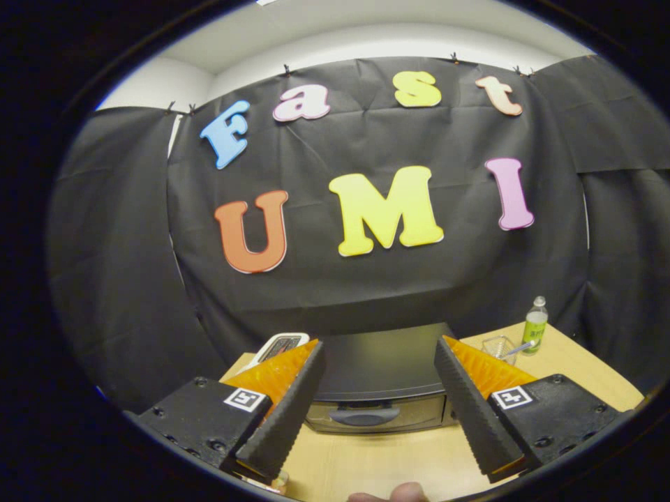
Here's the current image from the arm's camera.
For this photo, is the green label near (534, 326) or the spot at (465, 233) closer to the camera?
green label near (534, 326)
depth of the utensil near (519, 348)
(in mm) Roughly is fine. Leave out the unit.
350
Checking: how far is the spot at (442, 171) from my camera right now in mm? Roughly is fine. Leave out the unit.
671
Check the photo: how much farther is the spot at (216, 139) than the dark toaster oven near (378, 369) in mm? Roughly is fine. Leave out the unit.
440
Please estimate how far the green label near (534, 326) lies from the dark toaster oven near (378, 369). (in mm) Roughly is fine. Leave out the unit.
409
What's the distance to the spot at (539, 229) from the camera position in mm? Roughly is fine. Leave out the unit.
587
